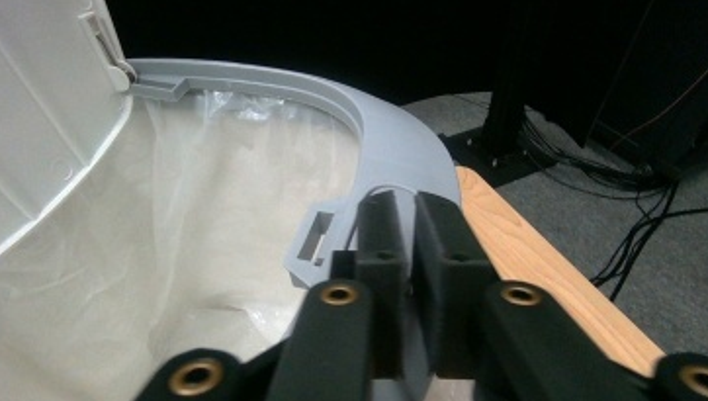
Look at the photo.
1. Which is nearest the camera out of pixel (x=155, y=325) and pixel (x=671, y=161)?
Pixel (x=155, y=325).
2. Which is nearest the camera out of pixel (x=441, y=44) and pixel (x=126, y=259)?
Pixel (x=126, y=259).
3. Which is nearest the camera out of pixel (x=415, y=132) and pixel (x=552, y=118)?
Pixel (x=415, y=132).
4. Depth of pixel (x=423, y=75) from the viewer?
About 1.38 m.
